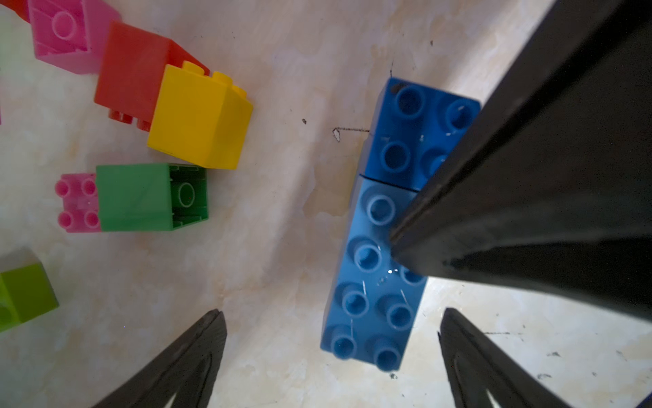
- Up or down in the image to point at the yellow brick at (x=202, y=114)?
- Up
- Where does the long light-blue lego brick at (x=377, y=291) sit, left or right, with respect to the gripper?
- Right
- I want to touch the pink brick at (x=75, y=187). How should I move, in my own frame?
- Left 14.0 centimeters, then up 3.5 centimeters, then forward 5.2 centimeters
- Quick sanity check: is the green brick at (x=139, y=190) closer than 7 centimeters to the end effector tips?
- No
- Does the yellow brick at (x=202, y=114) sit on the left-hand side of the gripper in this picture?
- Yes
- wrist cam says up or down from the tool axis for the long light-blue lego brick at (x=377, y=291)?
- Up
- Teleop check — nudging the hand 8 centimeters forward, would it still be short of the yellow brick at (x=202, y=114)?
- No
